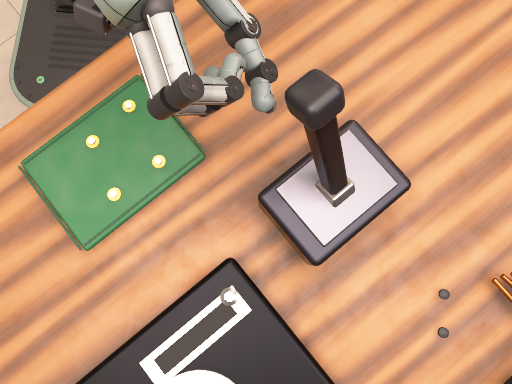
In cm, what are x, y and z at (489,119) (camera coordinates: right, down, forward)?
(28.9, -9.0, 49.6)

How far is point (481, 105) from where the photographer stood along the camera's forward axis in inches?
19.65

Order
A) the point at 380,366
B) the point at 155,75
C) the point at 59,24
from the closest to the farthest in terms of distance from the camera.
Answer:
the point at 155,75
the point at 380,366
the point at 59,24

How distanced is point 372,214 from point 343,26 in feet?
0.844

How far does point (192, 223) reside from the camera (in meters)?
0.479

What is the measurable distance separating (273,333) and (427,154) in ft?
0.924

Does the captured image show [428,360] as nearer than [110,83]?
Yes

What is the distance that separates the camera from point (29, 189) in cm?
48.7

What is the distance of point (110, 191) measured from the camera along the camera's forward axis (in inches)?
18.71

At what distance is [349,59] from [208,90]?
12.67 inches

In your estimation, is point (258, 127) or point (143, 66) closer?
point (143, 66)

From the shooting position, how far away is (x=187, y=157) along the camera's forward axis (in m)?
0.484

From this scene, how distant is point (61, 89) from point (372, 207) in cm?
40.6

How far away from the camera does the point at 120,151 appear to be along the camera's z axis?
0.486 meters

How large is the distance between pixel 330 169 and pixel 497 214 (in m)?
0.252

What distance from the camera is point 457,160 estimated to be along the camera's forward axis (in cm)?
48.8

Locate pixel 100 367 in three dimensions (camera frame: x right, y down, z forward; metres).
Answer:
(-0.170, 0.192, 0.437)

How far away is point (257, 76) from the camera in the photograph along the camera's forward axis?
0.977 ft

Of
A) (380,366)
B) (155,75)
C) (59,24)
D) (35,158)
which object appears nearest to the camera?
(155,75)

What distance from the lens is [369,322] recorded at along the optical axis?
0.459 metres

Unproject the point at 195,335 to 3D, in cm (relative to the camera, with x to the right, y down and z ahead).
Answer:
(-6.6, 15.7, 43.7)

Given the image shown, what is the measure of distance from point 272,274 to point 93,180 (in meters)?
0.241

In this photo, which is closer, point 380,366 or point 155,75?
point 155,75
